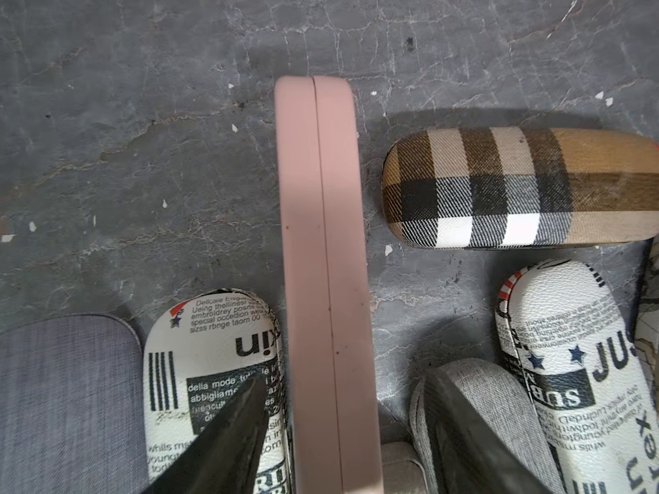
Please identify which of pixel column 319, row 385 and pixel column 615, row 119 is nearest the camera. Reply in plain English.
Closer: pixel column 319, row 385

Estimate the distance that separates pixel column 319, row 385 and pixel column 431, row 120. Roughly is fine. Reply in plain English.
Looks like 6 inches.

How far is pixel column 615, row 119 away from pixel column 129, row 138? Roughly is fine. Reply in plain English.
Just about 12 inches.

